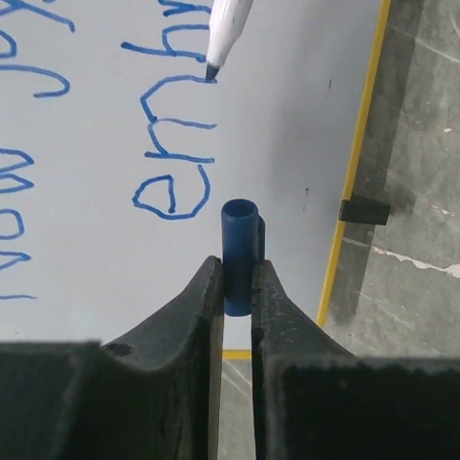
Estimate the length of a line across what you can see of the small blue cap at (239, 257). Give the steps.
Actual size ~ 1.3 cm
Edge pixels: (222, 257), (264, 257)
Size in pixels = 264 - 222 = 42 px
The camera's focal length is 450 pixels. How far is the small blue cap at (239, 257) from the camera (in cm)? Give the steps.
Distance = focal length * actual size / size in pixels = 450 * 1.3 / 42 = 13.9 cm
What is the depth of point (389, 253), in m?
0.294
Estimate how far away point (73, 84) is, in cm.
21.8
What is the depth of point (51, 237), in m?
0.231
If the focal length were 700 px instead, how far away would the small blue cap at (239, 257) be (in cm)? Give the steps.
Distance = focal length * actual size / size in pixels = 700 * 1.3 / 42 = 21.7 cm
